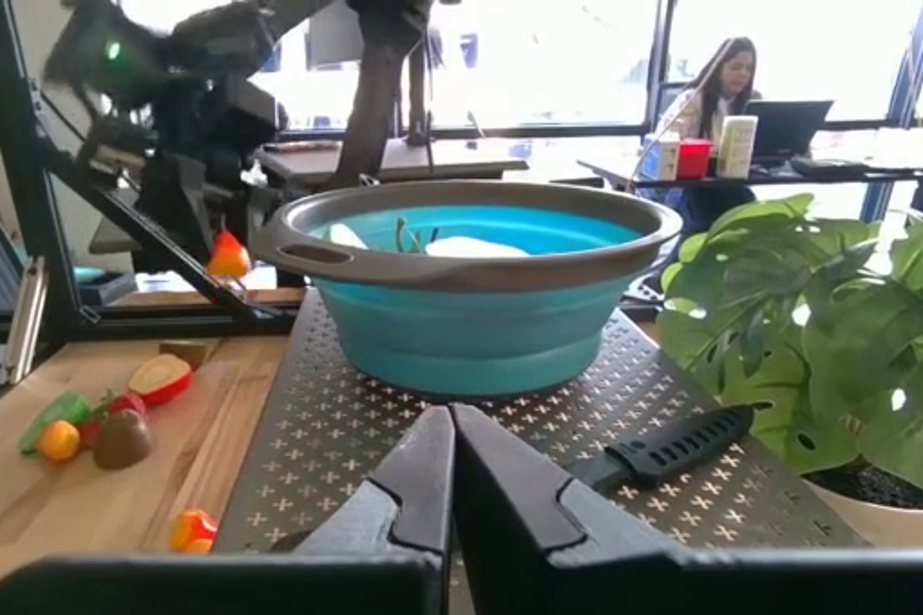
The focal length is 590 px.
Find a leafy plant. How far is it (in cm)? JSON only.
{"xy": [815, 319], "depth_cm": 24.4}
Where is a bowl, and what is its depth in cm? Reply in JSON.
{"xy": [460, 326], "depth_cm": 24.1}
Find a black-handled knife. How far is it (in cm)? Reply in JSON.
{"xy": [647, 460], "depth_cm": 22.2}
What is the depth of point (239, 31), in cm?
48.9
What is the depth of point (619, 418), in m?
0.265
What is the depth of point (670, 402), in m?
0.278
